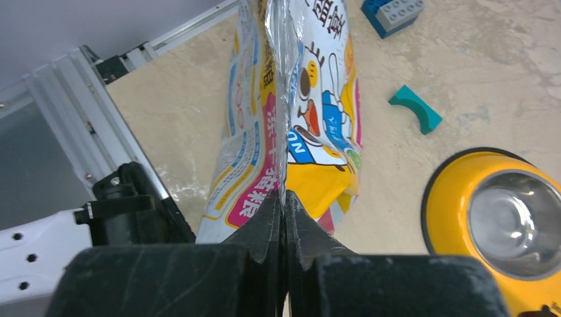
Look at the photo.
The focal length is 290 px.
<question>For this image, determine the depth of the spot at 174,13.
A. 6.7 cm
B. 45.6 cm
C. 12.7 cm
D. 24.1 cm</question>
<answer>B.</answer>
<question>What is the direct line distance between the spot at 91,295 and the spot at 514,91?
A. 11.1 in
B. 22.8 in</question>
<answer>B.</answer>
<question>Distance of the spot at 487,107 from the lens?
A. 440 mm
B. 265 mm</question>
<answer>A.</answer>
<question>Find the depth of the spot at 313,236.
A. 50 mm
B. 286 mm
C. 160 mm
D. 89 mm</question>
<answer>D.</answer>
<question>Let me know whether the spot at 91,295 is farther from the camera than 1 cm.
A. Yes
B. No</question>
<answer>A.</answer>
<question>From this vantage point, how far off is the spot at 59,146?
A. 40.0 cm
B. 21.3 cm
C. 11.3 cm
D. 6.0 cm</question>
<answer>A.</answer>
